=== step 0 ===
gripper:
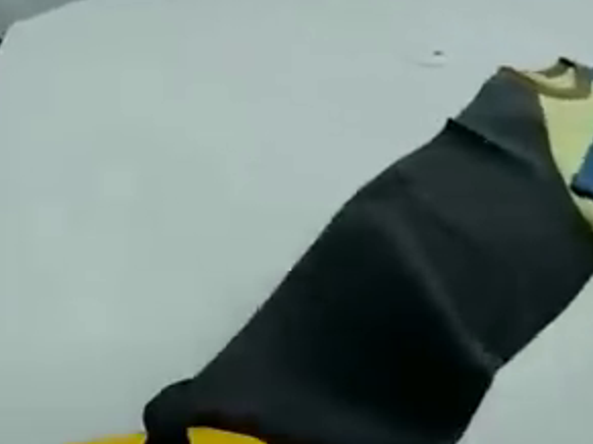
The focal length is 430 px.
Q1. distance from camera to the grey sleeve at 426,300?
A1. It's roughly 18.9 cm from the lens.

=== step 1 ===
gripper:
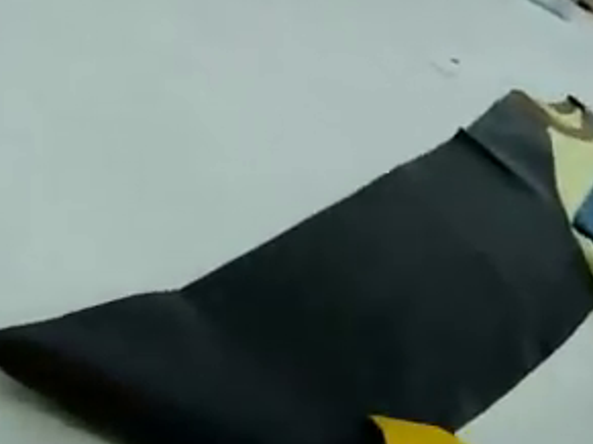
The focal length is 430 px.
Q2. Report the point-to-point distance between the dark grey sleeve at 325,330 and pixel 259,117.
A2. They're about 14.5 cm apart.

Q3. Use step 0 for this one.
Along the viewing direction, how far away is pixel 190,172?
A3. Its depth is about 27.3 cm.

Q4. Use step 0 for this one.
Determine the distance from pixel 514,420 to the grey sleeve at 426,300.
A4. About 7.0 cm apart.

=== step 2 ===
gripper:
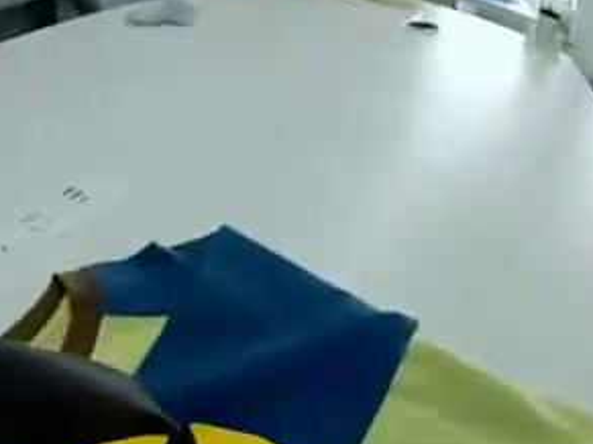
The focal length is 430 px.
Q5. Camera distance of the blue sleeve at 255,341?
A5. Roughly 22.8 cm.

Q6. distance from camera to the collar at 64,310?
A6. Maybe 22.0 cm.

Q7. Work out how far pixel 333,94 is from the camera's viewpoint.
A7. The camera is 53.8 cm from pixel 333,94.

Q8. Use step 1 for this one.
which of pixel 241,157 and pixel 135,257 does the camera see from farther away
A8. Pixel 241,157 is further.

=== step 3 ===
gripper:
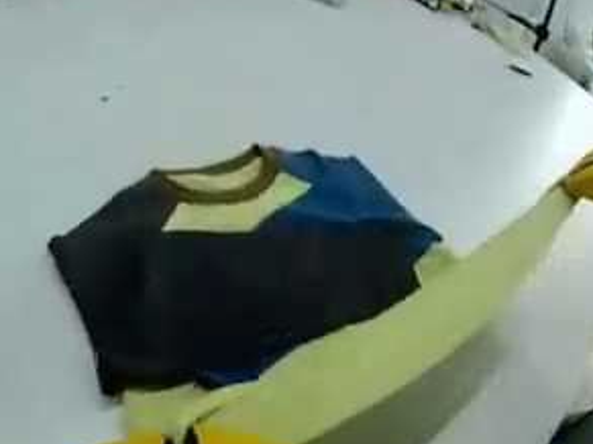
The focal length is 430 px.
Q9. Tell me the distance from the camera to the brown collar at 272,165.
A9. It's about 45.1 cm away.

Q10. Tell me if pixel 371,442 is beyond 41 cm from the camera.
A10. no

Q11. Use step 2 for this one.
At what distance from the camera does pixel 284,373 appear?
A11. I'd say 21.4 cm.

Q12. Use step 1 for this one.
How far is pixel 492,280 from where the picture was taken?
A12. 20.1 cm from the camera.

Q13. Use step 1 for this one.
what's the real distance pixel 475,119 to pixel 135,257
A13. I get 27.4 cm.

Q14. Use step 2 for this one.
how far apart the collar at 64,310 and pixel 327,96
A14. Around 41.1 cm, point to point.

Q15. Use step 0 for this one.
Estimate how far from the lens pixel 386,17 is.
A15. Roughly 48.0 cm.

